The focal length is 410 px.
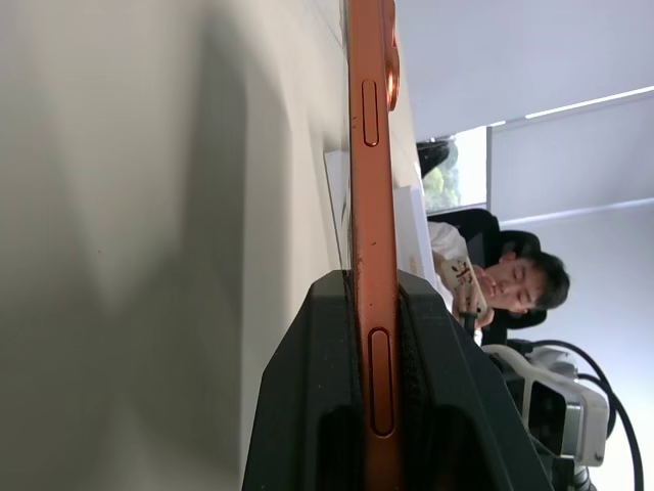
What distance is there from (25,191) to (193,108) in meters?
0.064

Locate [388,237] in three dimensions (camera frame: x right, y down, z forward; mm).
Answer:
(12, -2, 78)

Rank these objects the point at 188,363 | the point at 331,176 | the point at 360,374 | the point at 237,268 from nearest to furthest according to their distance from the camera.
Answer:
the point at 360,374, the point at 188,363, the point at 237,268, the point at 331,176

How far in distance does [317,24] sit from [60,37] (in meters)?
0.218

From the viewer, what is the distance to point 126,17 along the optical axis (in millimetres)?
104

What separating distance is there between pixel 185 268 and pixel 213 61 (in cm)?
7.7

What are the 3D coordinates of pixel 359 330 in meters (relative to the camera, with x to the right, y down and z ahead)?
(0.006, 0.014, 0.071)

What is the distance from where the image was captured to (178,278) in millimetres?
106

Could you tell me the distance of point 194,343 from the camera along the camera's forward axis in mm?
106

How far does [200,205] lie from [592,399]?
274 mm

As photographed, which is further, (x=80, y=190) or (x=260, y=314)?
(x=260, y=314)

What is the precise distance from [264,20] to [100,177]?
0.134 meters

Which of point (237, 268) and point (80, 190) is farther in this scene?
point (237, 268)

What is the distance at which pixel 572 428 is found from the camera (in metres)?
0.257

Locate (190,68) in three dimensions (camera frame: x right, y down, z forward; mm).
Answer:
(-43, -57, 127)

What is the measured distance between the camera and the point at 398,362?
0.069 metres

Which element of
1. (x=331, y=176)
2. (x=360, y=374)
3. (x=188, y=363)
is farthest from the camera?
(x=331, y=176)

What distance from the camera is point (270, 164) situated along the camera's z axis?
0.170 meters

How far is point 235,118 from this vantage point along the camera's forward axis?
14.9 centimetres

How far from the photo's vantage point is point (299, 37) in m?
0.230

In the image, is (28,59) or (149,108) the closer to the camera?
(28,59)

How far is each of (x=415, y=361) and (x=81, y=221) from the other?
7.2 cm

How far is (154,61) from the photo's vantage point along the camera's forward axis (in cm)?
11.2
